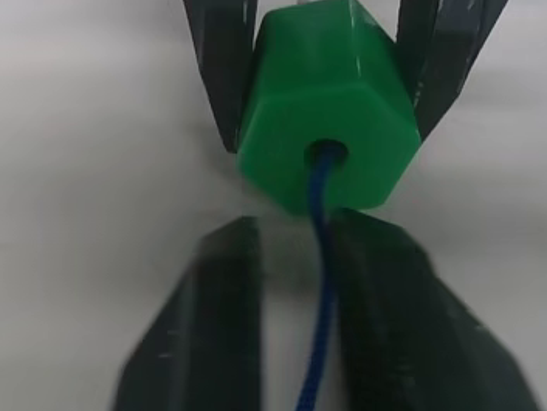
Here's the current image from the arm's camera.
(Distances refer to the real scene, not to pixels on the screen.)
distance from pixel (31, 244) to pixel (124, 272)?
about 1.9 cm
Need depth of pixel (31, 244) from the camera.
about 11.0 cm
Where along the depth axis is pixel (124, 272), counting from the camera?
about 10.6 cm
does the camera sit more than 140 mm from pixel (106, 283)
nope
